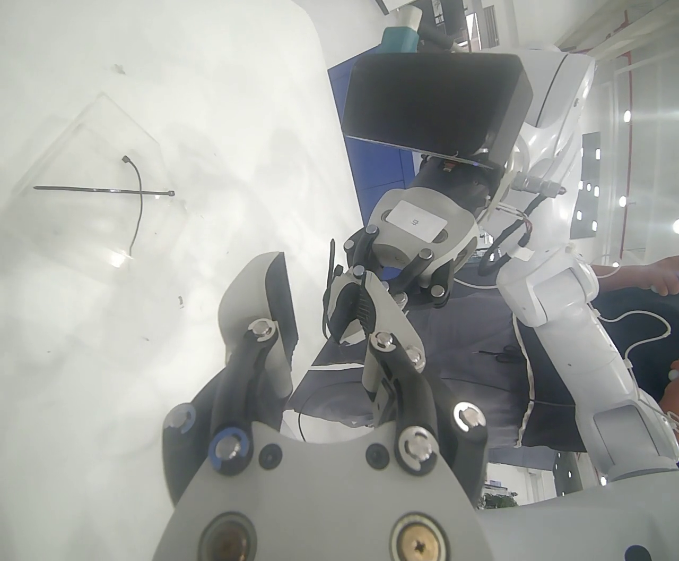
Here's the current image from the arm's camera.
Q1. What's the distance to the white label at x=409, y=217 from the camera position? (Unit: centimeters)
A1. It's about 18.0 cm away.

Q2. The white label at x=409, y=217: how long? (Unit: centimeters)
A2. It's 3.8 cm long.

